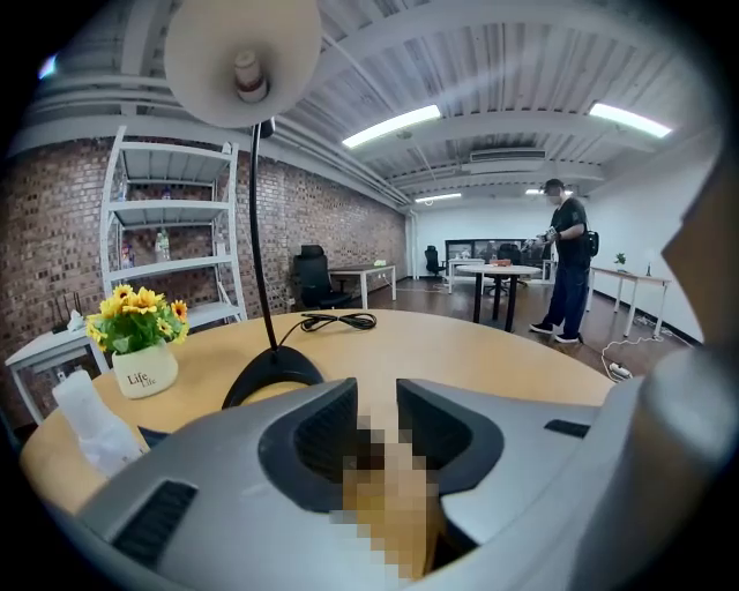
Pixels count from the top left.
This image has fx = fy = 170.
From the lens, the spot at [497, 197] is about 4.1 m away.
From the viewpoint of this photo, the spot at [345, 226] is 3.3 m away.
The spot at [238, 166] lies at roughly 1.5 m from the camera.
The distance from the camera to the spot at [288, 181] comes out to 2.1 m.
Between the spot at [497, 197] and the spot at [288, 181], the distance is 5.3 m.
